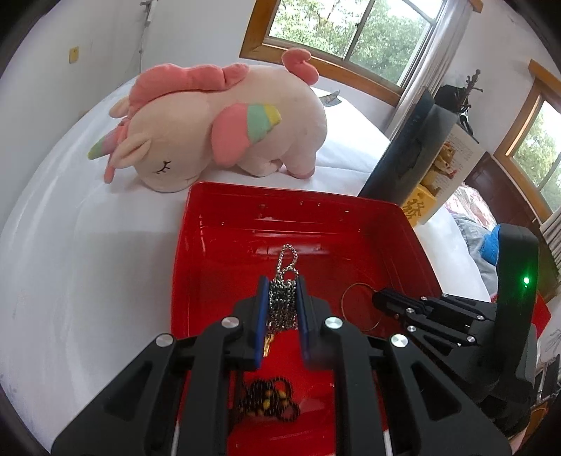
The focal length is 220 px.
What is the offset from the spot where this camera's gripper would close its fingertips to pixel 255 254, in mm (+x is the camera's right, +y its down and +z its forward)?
(-29, -9, 103)

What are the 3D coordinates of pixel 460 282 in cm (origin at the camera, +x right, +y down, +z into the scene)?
(34.9, 10.0, 30.1)

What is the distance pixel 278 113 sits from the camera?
0.21 metres

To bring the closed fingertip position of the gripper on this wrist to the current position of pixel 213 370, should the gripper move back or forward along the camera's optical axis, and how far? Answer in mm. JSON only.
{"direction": "back", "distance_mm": 79}

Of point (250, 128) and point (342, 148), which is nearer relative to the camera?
point (250, 128)

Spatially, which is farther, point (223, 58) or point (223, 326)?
point (223, 58)

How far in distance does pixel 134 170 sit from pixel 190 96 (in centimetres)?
15.8

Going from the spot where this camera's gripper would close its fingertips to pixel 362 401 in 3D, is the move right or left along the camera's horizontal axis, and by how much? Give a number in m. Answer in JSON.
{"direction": "right", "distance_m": 0.021}

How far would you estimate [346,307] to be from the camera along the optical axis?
22.1 cm

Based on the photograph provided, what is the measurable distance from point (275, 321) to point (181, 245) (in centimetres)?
8.7

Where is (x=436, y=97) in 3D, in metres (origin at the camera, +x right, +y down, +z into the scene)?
(1.552, -1.330, 1.421)

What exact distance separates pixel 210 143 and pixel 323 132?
16.1 centimetres

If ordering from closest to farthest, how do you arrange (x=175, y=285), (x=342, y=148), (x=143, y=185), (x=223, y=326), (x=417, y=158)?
(x=223, y=326) → (x=175, y=285) → (x=417, y=158) → (x=143, y=185) → (x=342, y=148)

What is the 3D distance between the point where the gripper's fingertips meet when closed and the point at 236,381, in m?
0.10

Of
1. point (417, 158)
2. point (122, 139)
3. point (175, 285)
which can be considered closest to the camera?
point (175, 285)

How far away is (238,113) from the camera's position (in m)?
0.19

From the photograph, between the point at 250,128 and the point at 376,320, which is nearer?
the point at 250,128

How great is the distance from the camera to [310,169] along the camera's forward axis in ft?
1.09

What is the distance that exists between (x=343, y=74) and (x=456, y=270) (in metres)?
1.74

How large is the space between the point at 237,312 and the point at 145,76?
0.22 meters

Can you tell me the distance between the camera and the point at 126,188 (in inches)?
9.25

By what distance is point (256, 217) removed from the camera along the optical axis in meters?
0.23

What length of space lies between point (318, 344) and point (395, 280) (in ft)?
0.73

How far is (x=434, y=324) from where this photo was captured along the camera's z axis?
0.12 meters

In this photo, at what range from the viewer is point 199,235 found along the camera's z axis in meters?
0.23

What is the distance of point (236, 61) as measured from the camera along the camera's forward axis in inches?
46.29

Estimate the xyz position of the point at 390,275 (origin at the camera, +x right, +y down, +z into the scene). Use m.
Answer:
(0.144, 0.060, 0.254)
